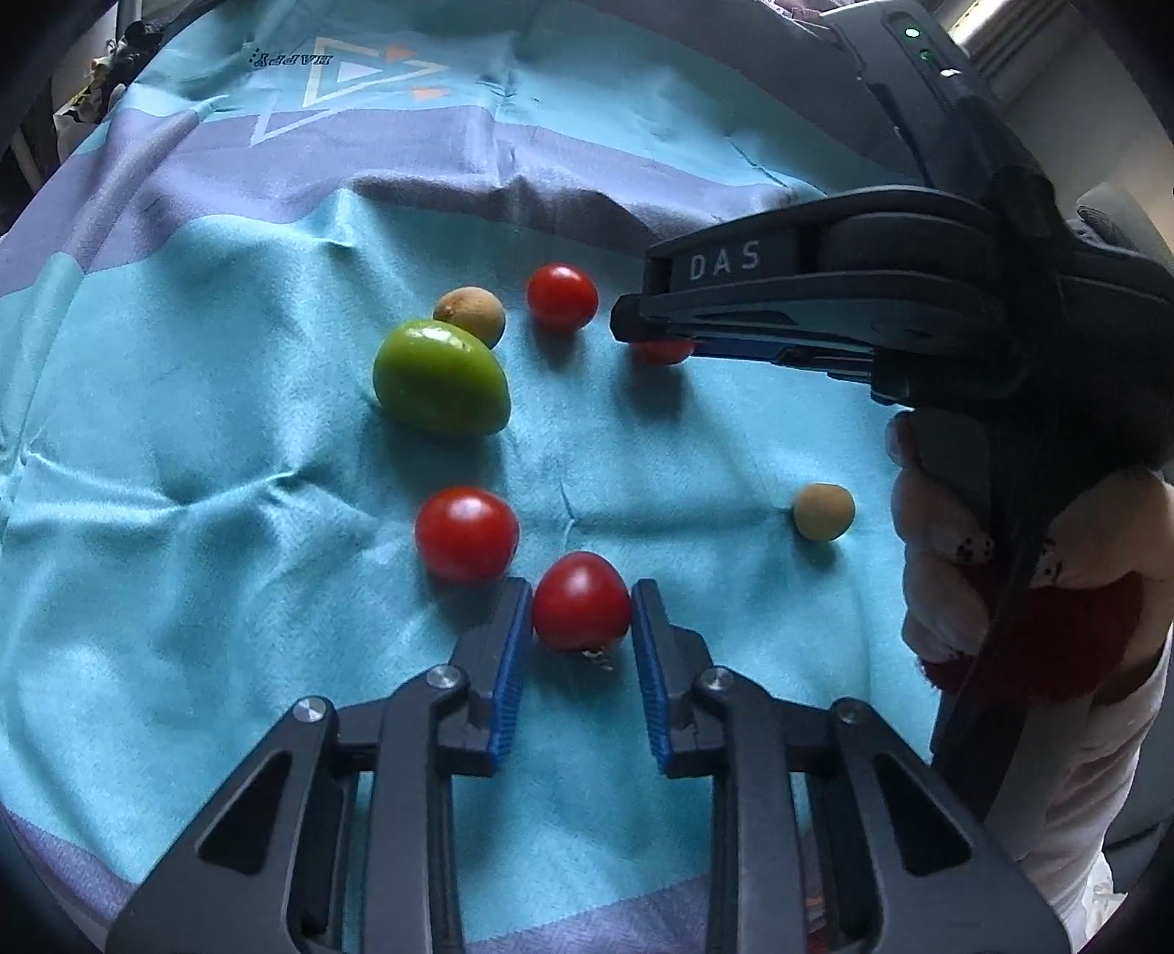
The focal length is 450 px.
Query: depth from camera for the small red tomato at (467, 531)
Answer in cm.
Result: 11.0cm
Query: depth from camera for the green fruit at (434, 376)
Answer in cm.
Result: 11.9cm
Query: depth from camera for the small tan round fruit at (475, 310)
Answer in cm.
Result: 14.0cm
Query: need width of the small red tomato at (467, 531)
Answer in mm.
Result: 28mm
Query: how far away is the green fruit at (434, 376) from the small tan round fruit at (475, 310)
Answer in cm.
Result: 3.5cm
